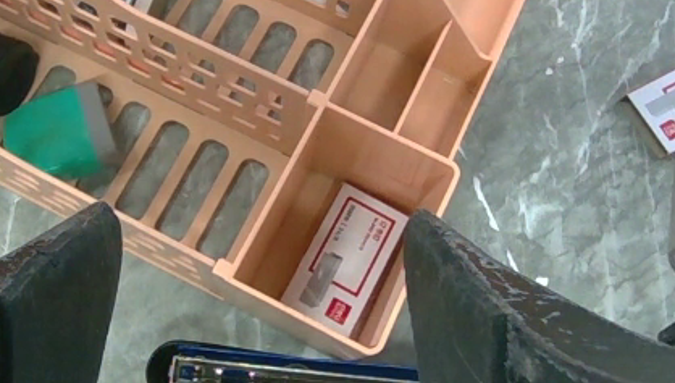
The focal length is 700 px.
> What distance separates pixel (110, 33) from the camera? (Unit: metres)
~0.329 m
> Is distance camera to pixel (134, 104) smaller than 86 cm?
Yes
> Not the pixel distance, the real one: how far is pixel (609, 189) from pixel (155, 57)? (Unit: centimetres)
~25.0 cm
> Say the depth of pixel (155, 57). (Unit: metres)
~0.334 m
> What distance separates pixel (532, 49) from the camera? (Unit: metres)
~0.406 m
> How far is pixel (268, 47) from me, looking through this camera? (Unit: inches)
~15.3 in
